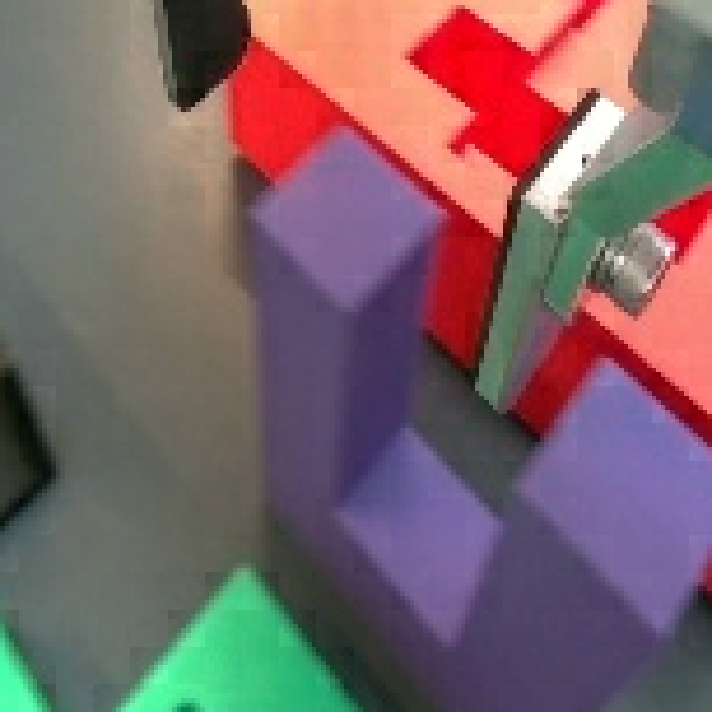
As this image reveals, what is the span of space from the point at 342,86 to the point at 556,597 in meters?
0.154

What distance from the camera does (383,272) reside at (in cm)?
14.9

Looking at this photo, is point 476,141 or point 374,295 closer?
point 374,295

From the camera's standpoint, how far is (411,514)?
0.647 ft

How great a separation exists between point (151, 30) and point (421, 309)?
0.742 ft

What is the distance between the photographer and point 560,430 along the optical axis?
5.32 inches

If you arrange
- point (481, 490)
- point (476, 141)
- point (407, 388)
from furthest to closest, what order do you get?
point (476, 141), point (481, 490), point (407, 388)

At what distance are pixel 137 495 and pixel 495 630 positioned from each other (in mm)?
124

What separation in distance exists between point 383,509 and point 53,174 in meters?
0.185

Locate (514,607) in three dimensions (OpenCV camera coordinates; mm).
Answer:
(32, 38, 150)

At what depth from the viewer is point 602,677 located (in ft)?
0.453

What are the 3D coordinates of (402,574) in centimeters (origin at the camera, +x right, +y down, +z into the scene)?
(1.2, 4.2, 18.9)

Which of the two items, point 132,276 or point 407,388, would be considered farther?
point 132,276

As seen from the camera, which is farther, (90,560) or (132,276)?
(132,276)

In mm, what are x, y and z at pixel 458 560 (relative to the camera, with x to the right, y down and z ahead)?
(26, 40, 192)

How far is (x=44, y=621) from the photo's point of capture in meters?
0.211

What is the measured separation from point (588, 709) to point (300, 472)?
87 millimetres

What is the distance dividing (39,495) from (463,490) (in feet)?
0.442

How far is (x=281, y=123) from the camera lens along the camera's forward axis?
268 millimetres

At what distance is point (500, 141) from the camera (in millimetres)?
287

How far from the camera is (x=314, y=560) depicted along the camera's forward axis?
0.226 m

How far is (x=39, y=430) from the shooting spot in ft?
0.708

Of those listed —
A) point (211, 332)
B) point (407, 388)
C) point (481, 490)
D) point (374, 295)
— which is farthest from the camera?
point (211, 332)
